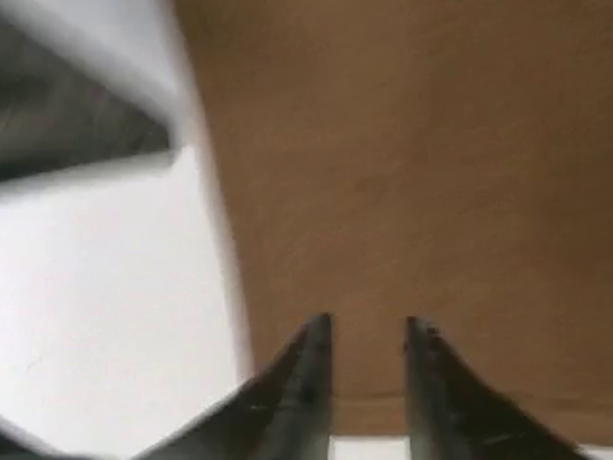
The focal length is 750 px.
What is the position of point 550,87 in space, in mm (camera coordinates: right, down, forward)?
(72, -43, 216)

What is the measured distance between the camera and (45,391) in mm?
392

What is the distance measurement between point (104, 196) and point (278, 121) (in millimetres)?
104

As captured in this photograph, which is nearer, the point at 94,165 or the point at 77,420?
the point at 94,165

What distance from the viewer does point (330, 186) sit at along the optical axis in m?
0.270

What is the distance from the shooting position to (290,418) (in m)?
0.092

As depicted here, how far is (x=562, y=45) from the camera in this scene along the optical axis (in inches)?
8.34

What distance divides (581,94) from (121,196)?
20.2 centimetres

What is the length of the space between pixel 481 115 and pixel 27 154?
132mm

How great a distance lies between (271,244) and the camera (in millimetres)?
289

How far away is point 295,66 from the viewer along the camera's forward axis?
269mm

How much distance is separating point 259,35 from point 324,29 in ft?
0.094

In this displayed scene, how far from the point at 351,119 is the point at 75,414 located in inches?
8.64

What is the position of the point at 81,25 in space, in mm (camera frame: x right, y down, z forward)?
(-96, -88, 331)

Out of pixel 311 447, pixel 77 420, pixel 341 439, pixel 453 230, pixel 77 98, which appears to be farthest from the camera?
pixel 77 420

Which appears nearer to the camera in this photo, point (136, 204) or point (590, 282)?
point (590, 282)

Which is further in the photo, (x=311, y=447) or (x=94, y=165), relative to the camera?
(x=94, y=165)

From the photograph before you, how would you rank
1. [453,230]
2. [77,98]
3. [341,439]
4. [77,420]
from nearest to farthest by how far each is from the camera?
[77,98] → [453,230] → [341,439] → [77,420]

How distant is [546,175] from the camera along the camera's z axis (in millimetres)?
222

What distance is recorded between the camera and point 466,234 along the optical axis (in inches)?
9.53

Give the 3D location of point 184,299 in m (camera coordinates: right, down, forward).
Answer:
(-0.051, 0.029, 0.322)

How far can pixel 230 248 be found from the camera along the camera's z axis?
30.1 cm

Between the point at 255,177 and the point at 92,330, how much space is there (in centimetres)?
12.8
